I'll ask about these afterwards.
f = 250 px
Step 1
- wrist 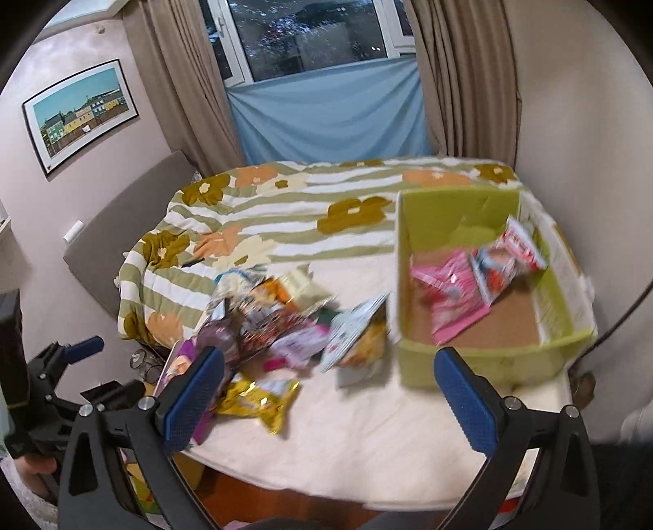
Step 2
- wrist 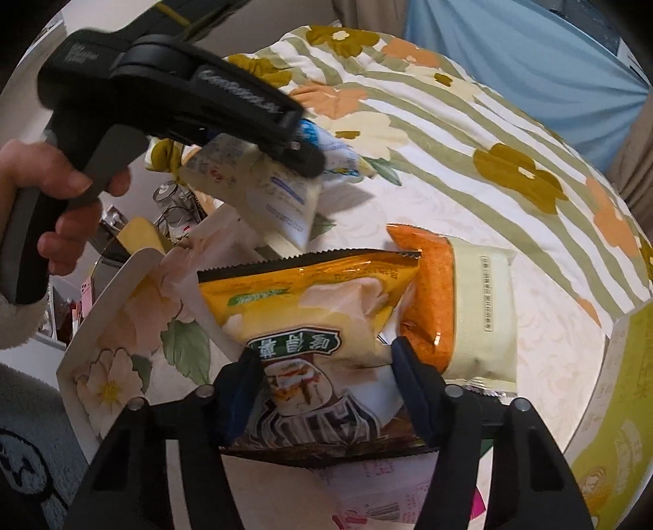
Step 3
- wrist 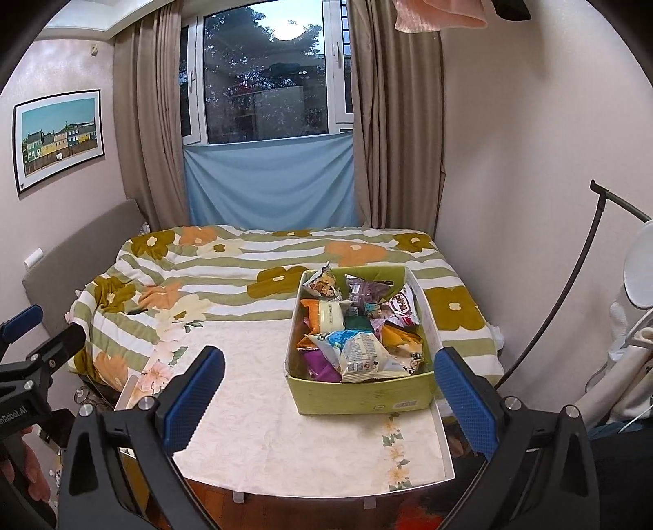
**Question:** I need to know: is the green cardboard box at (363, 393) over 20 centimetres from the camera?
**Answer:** Yes.

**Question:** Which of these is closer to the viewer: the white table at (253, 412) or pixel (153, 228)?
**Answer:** white table at (253, 412)

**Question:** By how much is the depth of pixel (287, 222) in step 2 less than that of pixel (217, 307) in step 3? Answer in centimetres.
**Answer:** 80.8

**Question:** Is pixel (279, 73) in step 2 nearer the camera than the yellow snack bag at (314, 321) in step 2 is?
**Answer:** No.

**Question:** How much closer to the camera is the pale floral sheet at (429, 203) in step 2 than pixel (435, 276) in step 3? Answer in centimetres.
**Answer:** 81.0

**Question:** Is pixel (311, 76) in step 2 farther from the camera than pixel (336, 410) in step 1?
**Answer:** Yes.

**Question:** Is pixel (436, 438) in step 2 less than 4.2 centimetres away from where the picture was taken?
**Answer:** No.

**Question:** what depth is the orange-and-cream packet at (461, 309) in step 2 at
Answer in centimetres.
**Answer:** 11.3

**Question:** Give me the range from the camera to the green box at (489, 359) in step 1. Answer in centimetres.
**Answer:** 19.4

